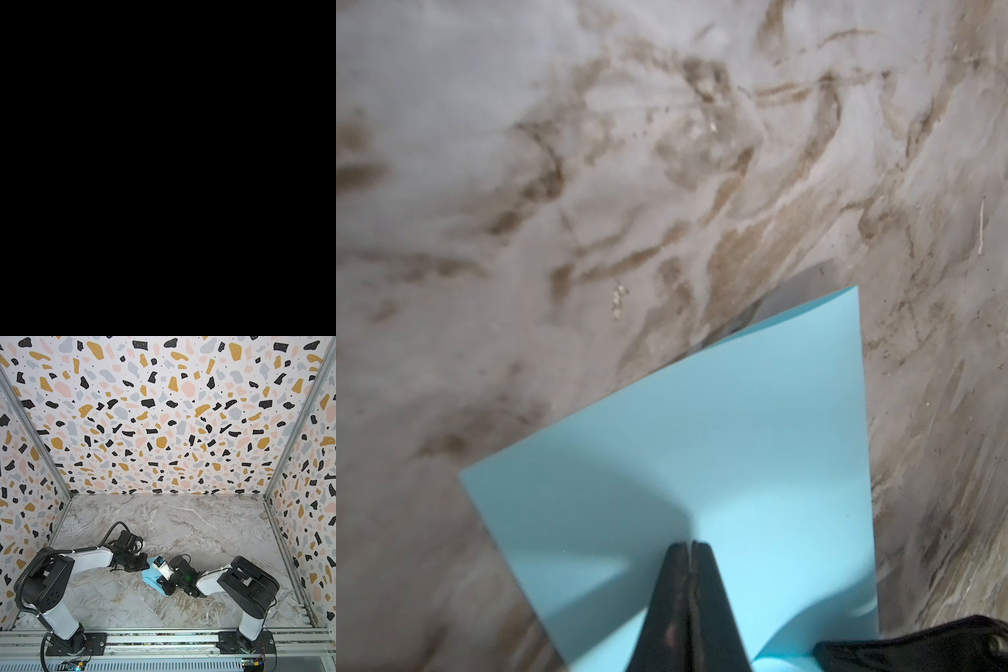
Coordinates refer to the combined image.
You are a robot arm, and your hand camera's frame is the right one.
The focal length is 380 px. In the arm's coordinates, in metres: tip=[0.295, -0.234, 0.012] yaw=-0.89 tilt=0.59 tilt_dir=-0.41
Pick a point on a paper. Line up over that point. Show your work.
Paper: at (715, 435)
Spot straight below the gripper: (680, 562)
Gap right in the image: about 0.010 m
Gap up in the image: about 0.031 m
Image right, in the arm's axes = (cos(yaw), sin(yaw)) = (cos(-0.89), sin(-0.89)) = (0.629, -0.777)
Image up, in the arm's axes = (-sin(yaw), cos(yaw)) = (0.777, 0.629)
Move = gap right * image right + gap up * image up = 0.010 * (0.629, -0.777) + 0.031 * (0.777, 0.629) = (0.030, 0.012) m
New position = tip + move = (0.295, -0.234) + (0.030, 0.012) = (0.325, -0.222) m
Distance to move = sqrt(0.030^2 + 0.012^2) = 0.032 m
Lined up before the move (within 0.02 m)? 0.032 >= 0.02, so no
